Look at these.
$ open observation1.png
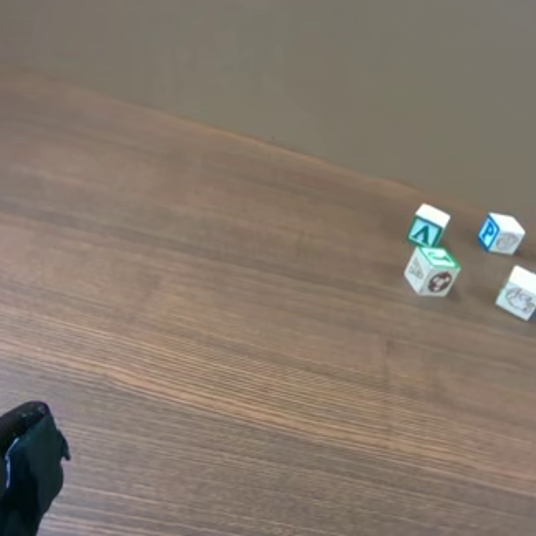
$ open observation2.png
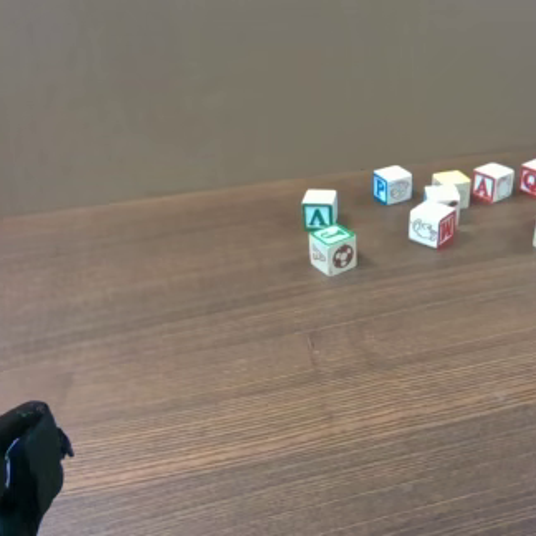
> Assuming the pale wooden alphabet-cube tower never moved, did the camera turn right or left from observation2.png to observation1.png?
left
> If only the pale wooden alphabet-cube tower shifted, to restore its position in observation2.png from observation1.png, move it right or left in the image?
left
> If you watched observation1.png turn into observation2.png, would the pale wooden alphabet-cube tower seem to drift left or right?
left
